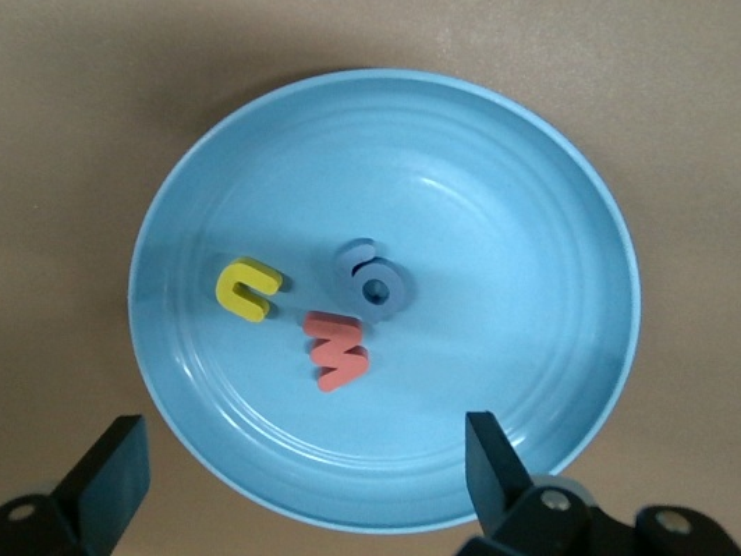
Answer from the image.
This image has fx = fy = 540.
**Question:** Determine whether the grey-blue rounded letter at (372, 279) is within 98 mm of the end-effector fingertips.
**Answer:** yes

